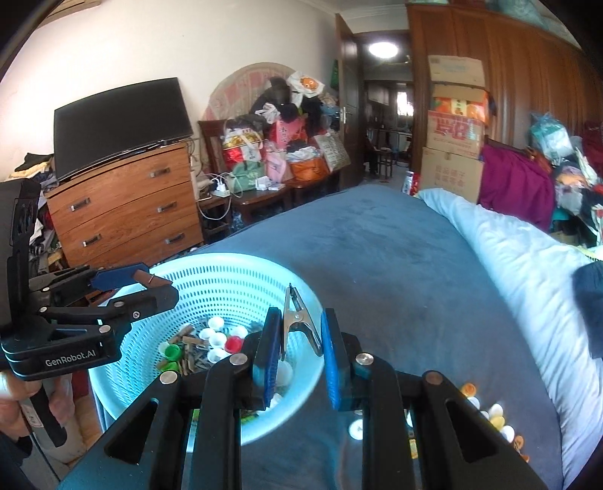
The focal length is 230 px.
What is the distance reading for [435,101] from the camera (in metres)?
1.140

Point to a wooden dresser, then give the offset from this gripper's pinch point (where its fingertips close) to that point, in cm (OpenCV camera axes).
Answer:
(124, 214), offset (-83.8, -22.9, 72.0)

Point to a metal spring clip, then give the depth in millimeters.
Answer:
(298, 320), 116 millimeters

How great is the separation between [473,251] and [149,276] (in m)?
0.852

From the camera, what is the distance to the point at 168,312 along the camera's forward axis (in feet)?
1.256

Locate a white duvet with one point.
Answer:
(520, 271)

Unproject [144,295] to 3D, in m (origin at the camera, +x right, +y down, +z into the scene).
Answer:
(-0.101, 0.026, 0.123)

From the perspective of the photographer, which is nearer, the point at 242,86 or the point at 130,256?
the point at 130,256

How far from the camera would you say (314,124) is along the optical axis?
5.654 ft

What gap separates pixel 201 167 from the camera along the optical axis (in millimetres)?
1412

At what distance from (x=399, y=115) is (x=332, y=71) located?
255.5 cm

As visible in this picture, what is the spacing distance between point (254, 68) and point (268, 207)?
3.898ft

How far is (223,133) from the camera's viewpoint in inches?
52.64

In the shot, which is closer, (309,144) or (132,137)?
(132,137)

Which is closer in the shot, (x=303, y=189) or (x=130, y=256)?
(x=130, y=256)

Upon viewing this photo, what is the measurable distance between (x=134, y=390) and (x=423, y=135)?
74.24 inches

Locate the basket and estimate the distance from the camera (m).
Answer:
[226,264], 0.413 m

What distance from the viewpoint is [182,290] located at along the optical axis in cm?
39.8

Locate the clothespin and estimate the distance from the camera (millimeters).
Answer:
(150, 279), 161 millimeters

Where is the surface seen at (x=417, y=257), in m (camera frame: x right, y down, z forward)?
(0.339, 0.007, 0.612)

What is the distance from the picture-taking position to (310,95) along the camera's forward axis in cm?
154.6

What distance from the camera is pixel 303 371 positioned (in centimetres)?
23.5
